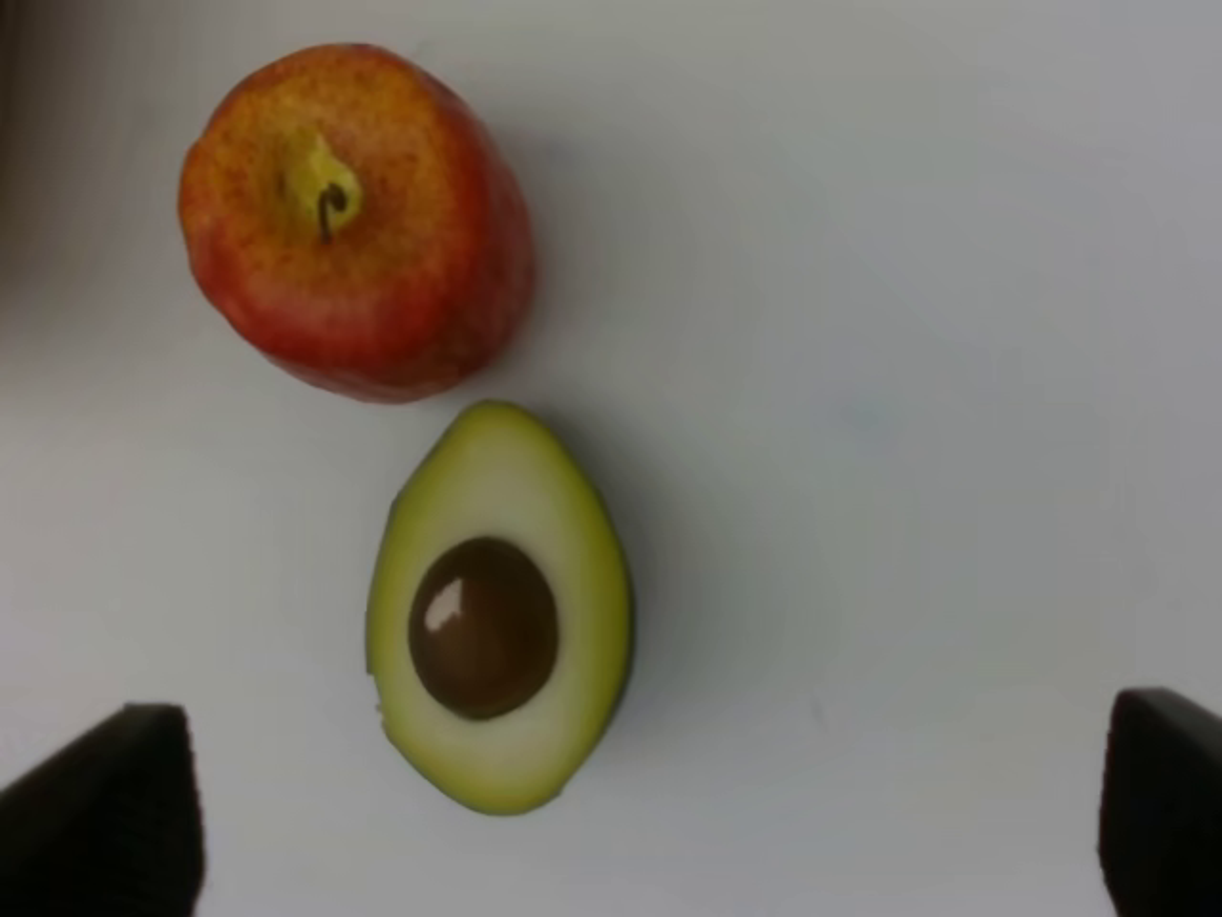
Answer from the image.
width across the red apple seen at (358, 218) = 8.3 centimeters
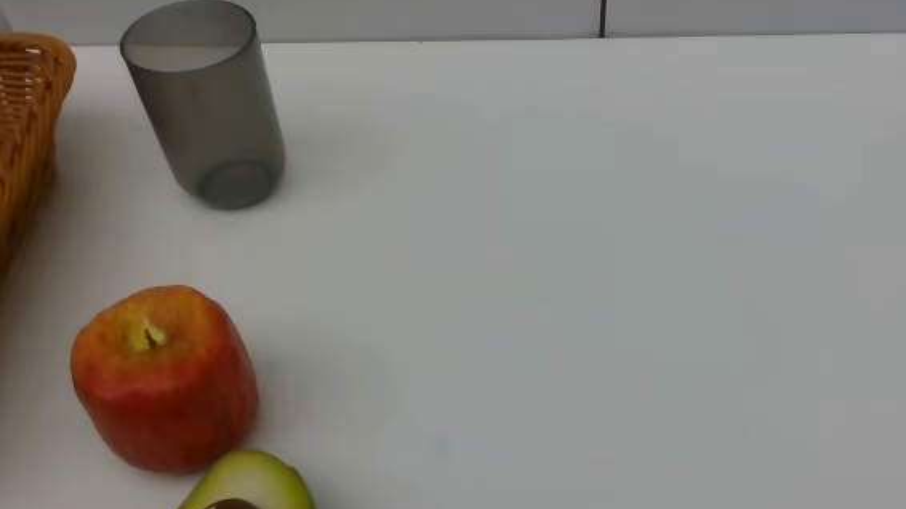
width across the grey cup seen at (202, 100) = 6.7 centimeters
